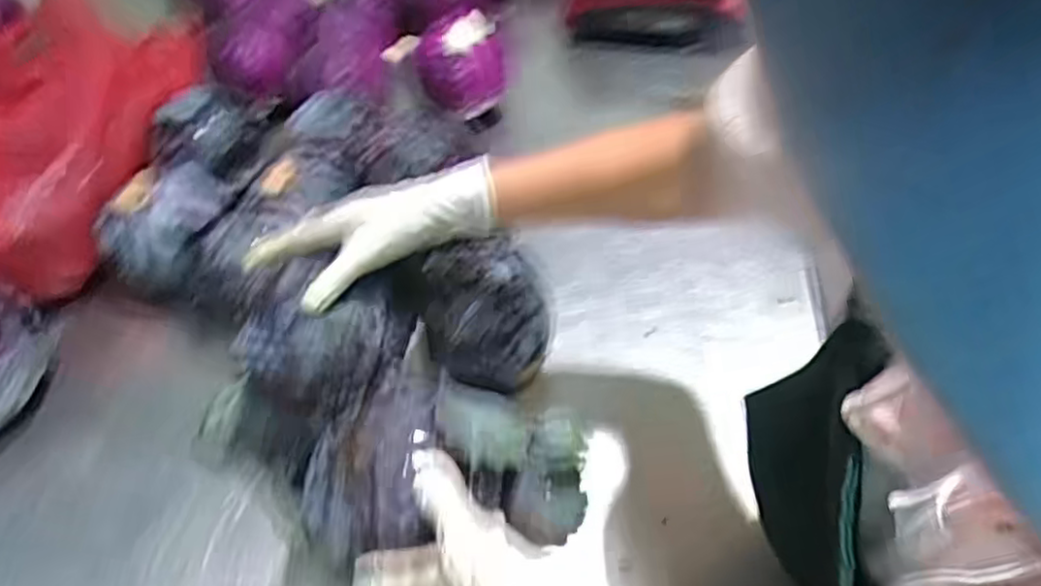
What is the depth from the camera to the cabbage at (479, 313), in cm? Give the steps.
Opposite edges: (501, 234), (501, 393)
Actual span parallel to the image plane ~ 14.1 cm
Apparent span = 393 - 234 = 159 px
Focal length ~ 710 px
Distance from the camera = focal length * actual span / apparent span = 710 * 14.1 / 159 = 63.0 cm
